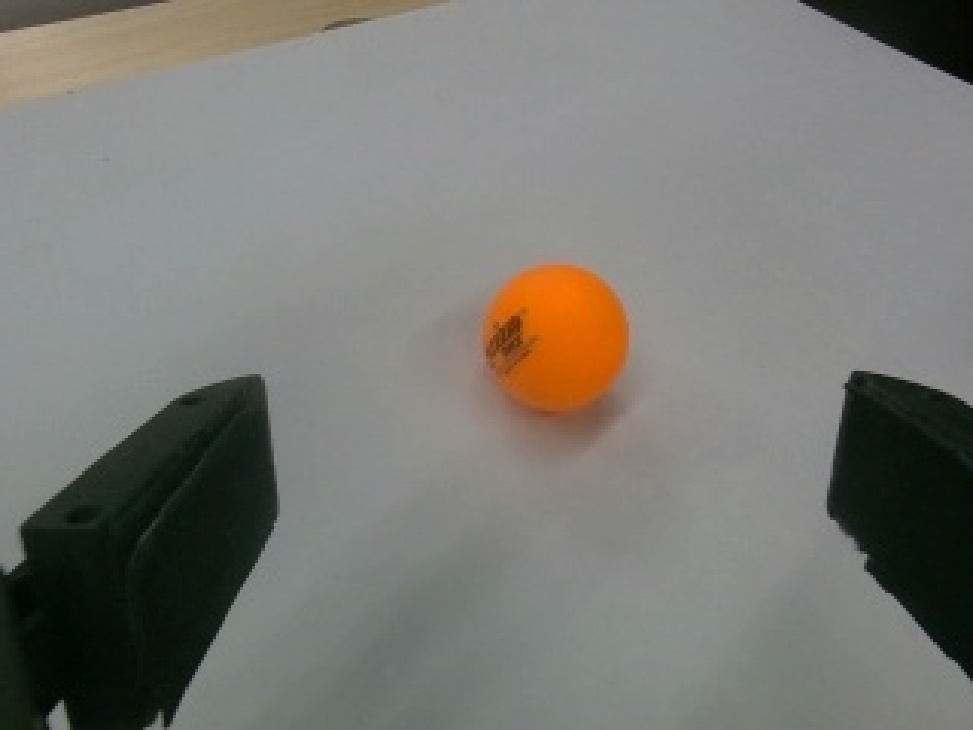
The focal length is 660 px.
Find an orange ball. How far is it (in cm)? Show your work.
Location: (554, 326)
Endpoints: (481, 337), (627, 337)
Apparent size = 627 - 481 = 146 px
Actual size ~ 3.8 cm
Distance from the camera = focal length * actual size / apparent size = 660 * 3.8 / 146 = 17.2 cm
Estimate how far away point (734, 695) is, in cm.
14.8
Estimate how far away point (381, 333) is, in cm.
20.0
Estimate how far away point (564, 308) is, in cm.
16.5
